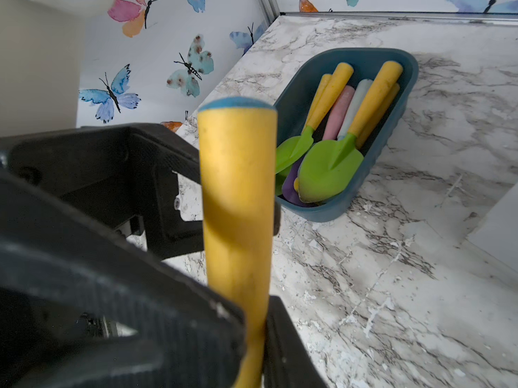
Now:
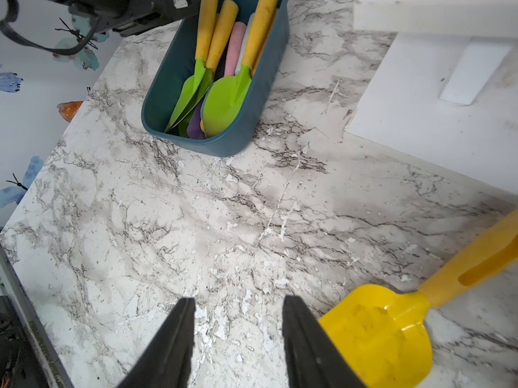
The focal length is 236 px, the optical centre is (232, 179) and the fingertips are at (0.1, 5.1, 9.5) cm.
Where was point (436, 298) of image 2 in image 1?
out of view
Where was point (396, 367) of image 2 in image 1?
out of view
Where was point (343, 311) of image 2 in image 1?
out of view
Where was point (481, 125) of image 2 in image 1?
out of view
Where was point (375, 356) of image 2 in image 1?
out of view
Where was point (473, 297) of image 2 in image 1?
out of view
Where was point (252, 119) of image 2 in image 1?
[351, 192]
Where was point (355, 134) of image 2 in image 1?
[480, 246]
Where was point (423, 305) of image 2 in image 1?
out of view
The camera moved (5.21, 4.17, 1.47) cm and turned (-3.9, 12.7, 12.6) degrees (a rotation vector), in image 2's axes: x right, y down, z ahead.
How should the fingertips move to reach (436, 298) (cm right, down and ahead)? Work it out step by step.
In image 1: out of view, so can't triangulate
Depth by eye ≈ 18.6 cm
Right of the camera ≈ 16.2 cm
Down from the camera ≈ 8.8 cm
Offset = (right, down, depth) − fingertips = (16.2, 8.8, 18.6) − (0.1, 5.1, 9.5) = (16.1, 3.7, 9.1) cm
Would the fingertips close on that exact spot? no
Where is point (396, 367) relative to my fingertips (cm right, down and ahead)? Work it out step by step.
In image 1: out of view, so can't triangulate
Depth by eye ≈ 18.9 cm
Right of the camera ≈ 13.2 cm
Down from the camera ≈ 14.2 cm
Offset = (right, down, depth) − fingertips = (13.2, 14.2, 18.9) − (0.1, 5.1, 9.5) = (13.1, 9.1, 9.4) cm
Would the fingertips close on that exact spot? no
